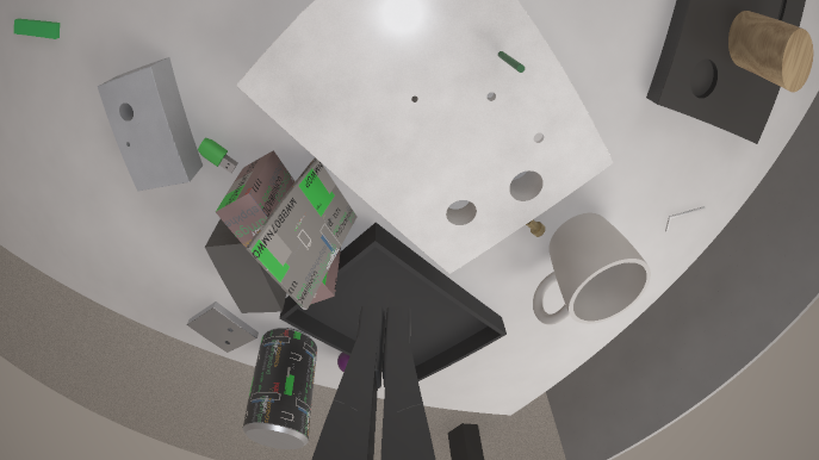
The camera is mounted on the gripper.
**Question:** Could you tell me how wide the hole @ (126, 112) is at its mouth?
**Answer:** 1.4 centimeters

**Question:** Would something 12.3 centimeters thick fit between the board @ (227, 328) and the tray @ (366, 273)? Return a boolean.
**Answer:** false

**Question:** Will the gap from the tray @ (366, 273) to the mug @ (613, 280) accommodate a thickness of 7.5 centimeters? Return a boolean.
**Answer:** false

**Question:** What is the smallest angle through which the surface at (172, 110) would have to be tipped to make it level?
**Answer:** 90 degrees

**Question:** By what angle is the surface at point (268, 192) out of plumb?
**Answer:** 0 degrees

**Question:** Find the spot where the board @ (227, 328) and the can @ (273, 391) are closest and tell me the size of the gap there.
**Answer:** 0.5 centimeters

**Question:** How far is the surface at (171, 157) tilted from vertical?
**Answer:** 90 degrees

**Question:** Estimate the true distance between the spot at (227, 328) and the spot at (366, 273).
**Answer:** 18.5 centimeters

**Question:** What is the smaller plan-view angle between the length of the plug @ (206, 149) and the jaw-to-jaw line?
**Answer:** 42 degrees

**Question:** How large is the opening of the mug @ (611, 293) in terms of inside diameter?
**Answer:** 7.1 centimeters

